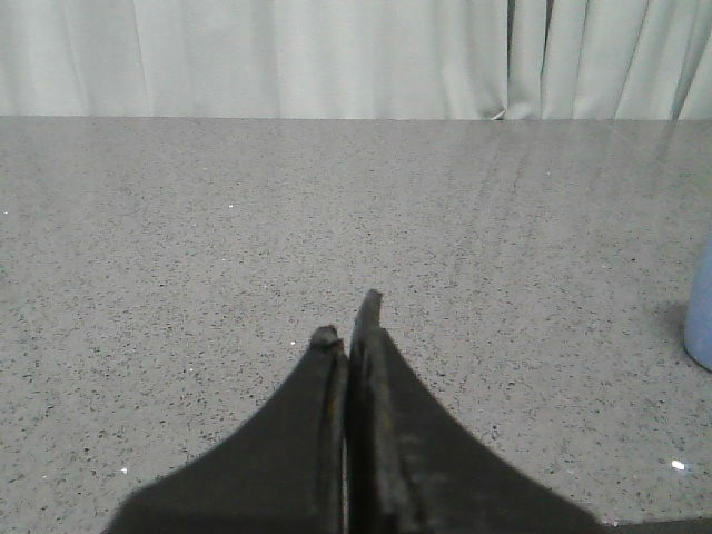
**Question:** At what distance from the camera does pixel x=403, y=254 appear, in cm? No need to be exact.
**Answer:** 51 centimeters from the camera.

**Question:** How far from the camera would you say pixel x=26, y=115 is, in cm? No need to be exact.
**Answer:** It's roughly 79 centimeters from the lens.

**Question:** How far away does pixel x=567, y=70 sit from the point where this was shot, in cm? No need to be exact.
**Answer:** The depth is 81 centimeters.

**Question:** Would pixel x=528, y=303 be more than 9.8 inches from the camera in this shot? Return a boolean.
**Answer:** true

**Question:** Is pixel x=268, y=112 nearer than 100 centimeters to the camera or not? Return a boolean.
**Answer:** true

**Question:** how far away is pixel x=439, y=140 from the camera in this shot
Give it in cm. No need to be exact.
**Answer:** It's 76 centimeters away.

